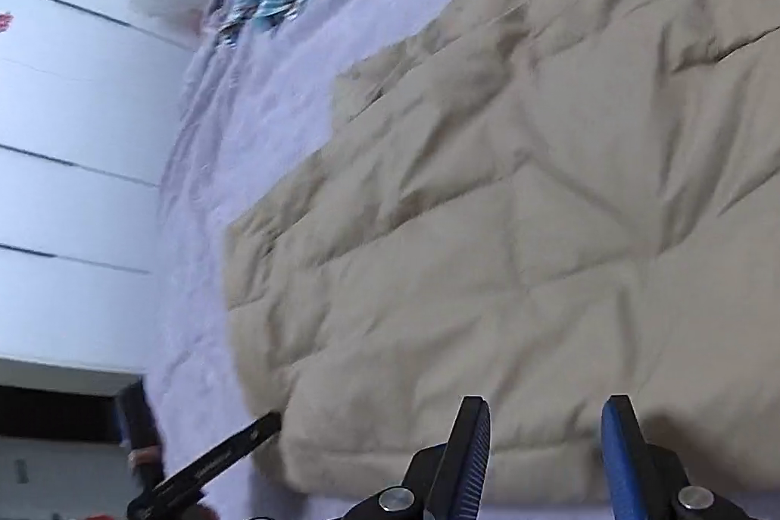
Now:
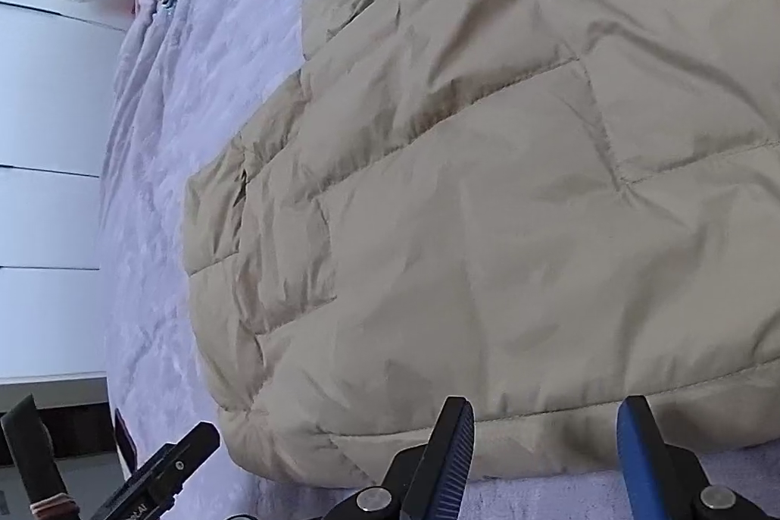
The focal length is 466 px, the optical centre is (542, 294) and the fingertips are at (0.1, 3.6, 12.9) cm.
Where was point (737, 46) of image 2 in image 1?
[622, 171]
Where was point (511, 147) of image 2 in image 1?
[452, 248]
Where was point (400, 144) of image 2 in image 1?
[383, 232]
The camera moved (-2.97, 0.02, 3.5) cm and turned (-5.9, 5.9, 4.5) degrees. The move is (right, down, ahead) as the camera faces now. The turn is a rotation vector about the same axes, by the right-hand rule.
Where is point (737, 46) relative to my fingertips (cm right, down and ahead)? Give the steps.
Same point in image 1: (622, 171)
Lens distortion: too large to triangulate
Depth by eye ≈ 13.6 cm
Right of the camera ≈ 6.8 cm
Down from the camera ≈ -8.7 cm
From the fingertips = (right, down, depth) − fingertips = (6.8, -8.7, 13.6) − (0.1, 3.6, 12.9) = (6.7, -12.3, 0.7) cm
Would the fingertips close on that exact spot? no
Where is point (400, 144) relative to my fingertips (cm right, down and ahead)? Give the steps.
Same point in image 1: (383, 232)
Lens distortion: too large to triangulate
Depth by eye ≈ 20.3 cm
Right of the camera ≈ -6.7 cm
Down from the camera ≈ -7.0 cm
From the fingertips = (right, down, depth) − fingertips = (-6.7, -7.0, 20.3) − (0.1, 3.6, 12.9) = (-6.8, -10.6, 7.4) cm
Would the fingertips close on that exact spot? no
